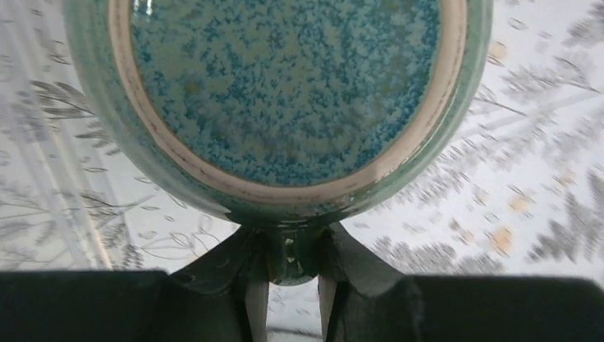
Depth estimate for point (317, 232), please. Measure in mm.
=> 120 millimeters or so.
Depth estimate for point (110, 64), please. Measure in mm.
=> 95 millimeters or so.
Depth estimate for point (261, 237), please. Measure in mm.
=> 111 millimeters or so.
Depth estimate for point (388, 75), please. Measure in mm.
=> 95 millimeters or so.
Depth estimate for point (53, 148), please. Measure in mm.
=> 155 millimeters or so.
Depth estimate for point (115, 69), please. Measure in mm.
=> 95 millimeters or so.
